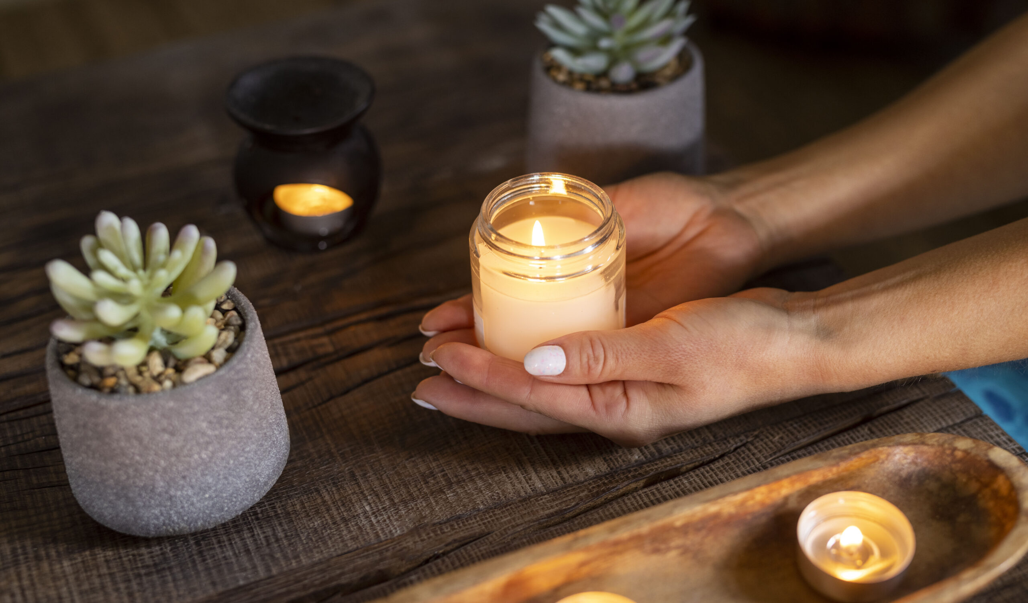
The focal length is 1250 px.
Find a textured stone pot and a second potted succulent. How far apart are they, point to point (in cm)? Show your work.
Textured stone pot: at (174, 442), depth ≈ 46.3 cm
Second potted succulent: at (160, 382), depth ≈ 46.3 cm
Difference in the image plane ≈ 2.3 cm
Depth difference = 46.3 − 46.3 = 0.0 cm
Straight-line distance = √(difference in the image plane² + depth difference²) = √(2.3² + 0.0²) = 2.3 cm
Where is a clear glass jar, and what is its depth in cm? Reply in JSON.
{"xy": [545, 263], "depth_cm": 50.1}
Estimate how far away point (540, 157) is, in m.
0.653
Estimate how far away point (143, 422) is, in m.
0.455
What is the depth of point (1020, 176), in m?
0.634
